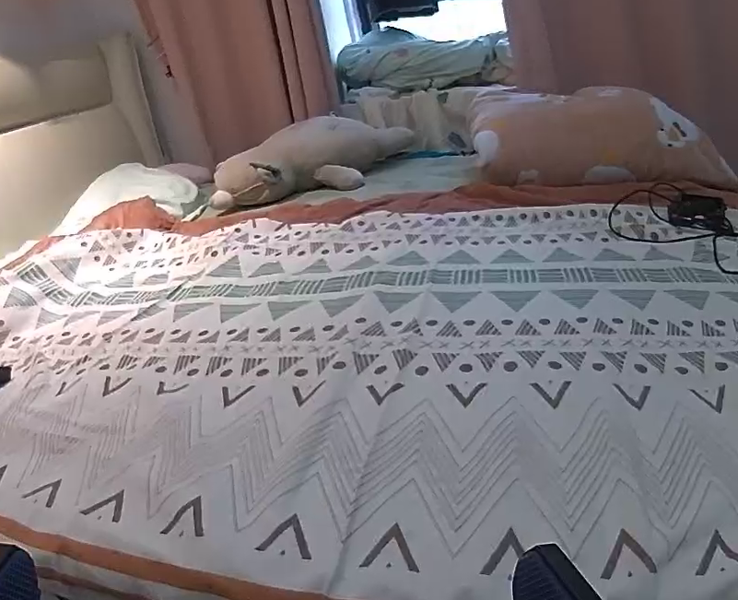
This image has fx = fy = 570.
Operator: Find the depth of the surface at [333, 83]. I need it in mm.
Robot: About 1832 millimeters
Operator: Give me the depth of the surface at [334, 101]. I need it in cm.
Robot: About 184.0 centimeters
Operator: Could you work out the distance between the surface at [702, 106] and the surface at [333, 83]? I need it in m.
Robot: About 1.208 meters
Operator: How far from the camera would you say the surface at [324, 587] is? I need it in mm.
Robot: About 265 millimeters
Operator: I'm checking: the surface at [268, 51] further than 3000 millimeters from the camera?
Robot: No
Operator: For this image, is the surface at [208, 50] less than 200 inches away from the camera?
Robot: Yes
